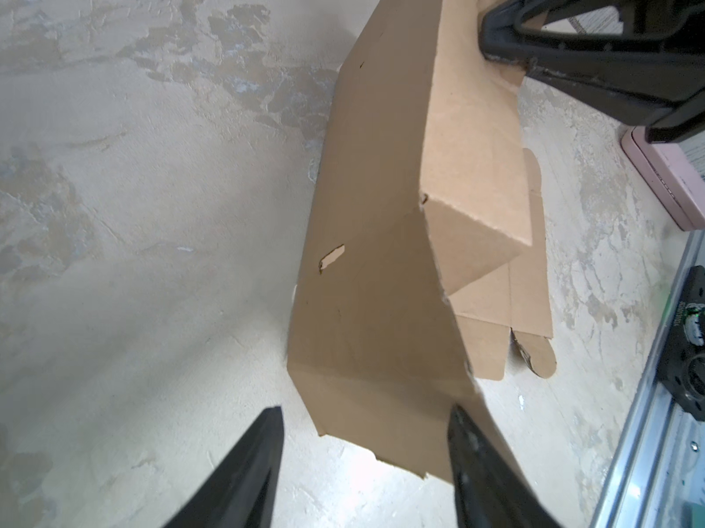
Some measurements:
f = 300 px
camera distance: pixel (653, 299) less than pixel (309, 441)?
Nope
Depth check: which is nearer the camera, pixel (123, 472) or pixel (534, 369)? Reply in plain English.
Pixel (123, 472) is nearer.
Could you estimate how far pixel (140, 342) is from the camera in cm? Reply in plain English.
That's 18.5 cm.
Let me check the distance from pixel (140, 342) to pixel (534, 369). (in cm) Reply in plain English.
roughly 29.8 cm
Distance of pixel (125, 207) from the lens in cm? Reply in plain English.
I'd say 19.9 cm.
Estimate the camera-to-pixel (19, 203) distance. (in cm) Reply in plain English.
The camera is 18.4 cm from pixel (19, 203).
